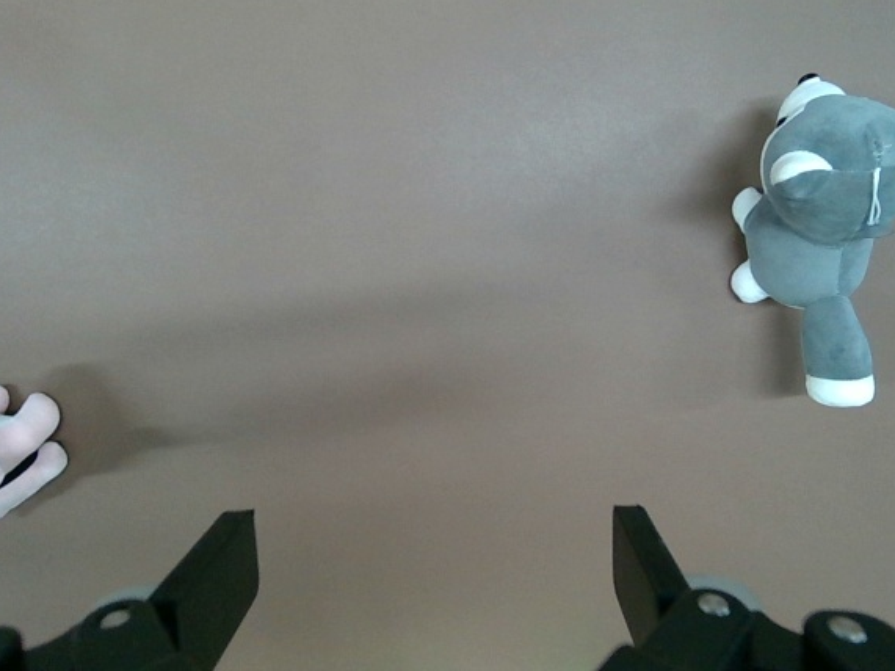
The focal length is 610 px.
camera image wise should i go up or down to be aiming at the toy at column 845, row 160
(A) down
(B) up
B
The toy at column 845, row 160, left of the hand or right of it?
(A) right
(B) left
A
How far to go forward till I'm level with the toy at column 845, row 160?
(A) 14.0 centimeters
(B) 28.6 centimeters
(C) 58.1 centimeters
B
